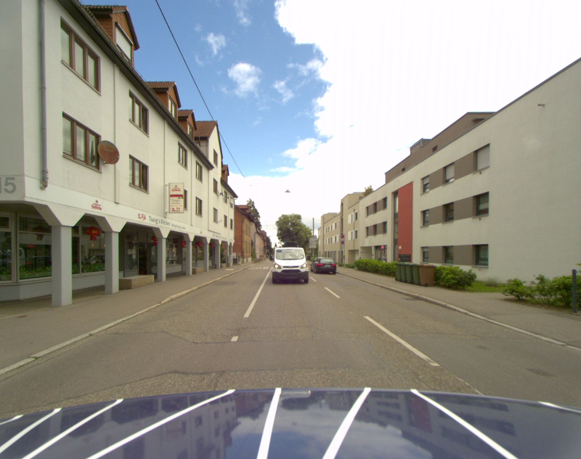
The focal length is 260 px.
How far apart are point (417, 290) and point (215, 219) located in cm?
1889

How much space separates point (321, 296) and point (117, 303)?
24.4ft

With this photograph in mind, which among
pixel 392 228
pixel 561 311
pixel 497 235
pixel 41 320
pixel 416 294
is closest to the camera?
pixel 41 320

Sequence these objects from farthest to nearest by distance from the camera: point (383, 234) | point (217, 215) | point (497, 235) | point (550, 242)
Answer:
point (383, 234)
point (217, 215)
point (497, 235)
point (550, 242)

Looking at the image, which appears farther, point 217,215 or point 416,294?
point 217,215

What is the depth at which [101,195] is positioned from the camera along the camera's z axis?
9420 mm

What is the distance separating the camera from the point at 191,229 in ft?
60.8

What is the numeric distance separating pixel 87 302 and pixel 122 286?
7.50ft

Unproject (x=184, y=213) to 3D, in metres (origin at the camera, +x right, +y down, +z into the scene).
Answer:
(-7.06, -1.02, 17.39)

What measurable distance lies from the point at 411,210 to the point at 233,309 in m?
21.9

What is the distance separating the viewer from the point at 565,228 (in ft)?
38.6

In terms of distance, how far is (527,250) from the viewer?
526 inches

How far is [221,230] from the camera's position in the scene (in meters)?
27.2

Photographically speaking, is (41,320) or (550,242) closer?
(41,320)

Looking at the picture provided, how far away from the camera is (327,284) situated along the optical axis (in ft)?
48.2

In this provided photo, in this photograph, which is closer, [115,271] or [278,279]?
[115,271]

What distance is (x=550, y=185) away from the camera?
12602mm

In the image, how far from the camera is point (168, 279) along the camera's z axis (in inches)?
664

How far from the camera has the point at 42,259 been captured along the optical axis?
12.6m

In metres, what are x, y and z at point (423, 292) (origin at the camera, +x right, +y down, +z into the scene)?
(5.70, 2.76, 11.49)

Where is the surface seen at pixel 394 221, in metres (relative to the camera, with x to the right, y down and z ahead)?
(11.07, -0.72, 29.18)

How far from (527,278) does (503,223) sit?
316 centimetres

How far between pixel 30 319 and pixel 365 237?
3555 cm
